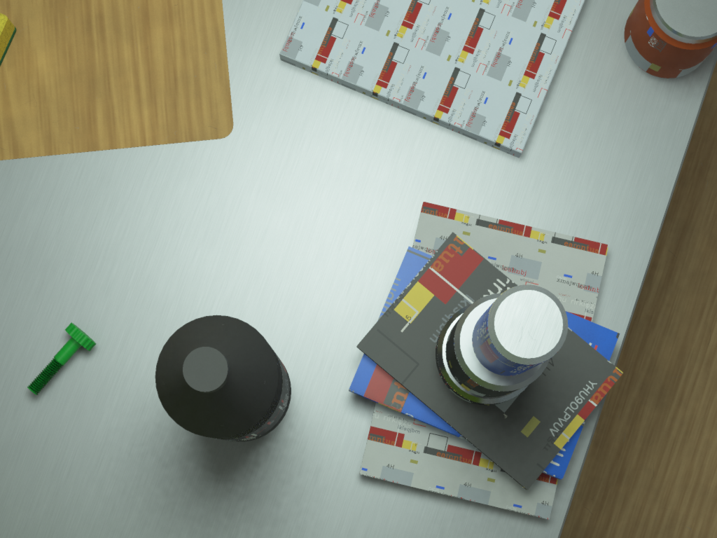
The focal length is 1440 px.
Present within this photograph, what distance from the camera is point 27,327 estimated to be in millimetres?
1272

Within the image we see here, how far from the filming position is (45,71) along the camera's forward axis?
130.3cm

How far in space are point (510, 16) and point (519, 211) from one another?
0.17m

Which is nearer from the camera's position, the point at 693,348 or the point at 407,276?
the point at 407,276

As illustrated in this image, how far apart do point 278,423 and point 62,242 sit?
252mm

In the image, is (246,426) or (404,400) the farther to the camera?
(404,400)

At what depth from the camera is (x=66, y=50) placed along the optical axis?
51.38 inches

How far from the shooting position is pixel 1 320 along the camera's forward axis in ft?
4.18

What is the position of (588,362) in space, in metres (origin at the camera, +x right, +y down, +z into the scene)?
(0.195, 0.079, 1.221)

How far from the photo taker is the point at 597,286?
49.59 inches

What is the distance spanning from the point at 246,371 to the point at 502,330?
0.18m

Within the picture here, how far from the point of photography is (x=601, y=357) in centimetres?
122.1

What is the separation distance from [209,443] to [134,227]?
0.20 m

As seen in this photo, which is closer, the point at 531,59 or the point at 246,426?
the point at 246,426

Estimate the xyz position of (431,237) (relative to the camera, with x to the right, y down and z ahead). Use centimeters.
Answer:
(6.4, -2.8, 126.5)

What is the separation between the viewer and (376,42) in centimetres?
128.5

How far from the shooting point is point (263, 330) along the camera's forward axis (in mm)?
1273

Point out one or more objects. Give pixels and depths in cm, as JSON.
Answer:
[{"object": "can", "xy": [519, 330], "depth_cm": 94.4}, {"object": "bottle", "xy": [222, 380], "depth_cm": 95.6}]
